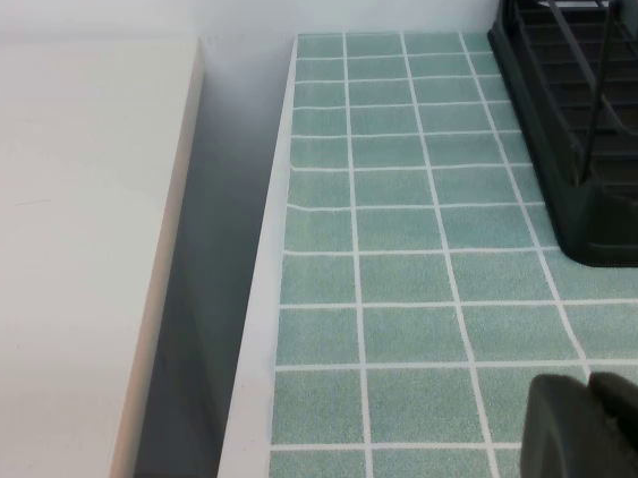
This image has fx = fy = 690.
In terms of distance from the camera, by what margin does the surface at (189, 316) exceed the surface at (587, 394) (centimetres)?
About 78.2 cm.
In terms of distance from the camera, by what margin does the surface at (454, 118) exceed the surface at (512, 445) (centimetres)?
About 24.4 cm.
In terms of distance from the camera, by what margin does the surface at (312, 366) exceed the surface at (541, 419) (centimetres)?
About 28.2 cm.
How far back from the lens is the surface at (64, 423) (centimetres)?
That's 35.8 cm.
